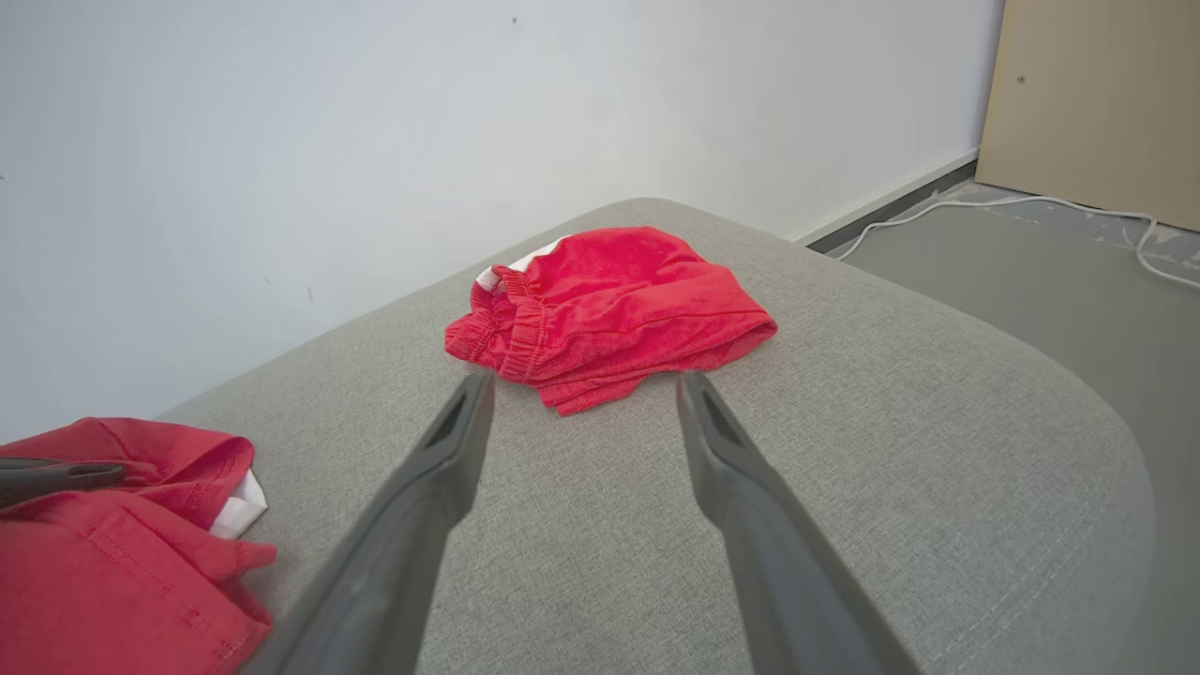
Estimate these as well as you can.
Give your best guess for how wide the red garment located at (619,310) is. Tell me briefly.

Approximately 16.9 cm.

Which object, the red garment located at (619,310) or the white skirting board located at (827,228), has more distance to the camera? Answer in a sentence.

The white skirting board is farther.

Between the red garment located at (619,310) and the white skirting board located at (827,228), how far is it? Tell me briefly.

About 80.4 cm, straight-line.

